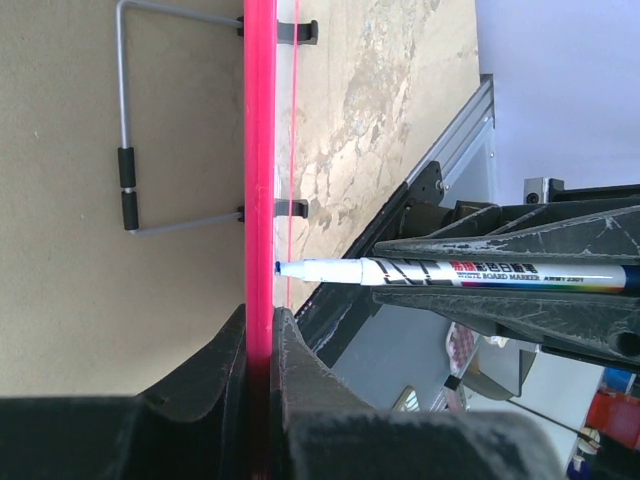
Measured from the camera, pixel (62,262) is 27 centimeters away.
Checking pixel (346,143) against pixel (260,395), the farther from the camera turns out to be pixel (346,143).
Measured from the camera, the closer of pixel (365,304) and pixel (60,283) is pixel (60,283).
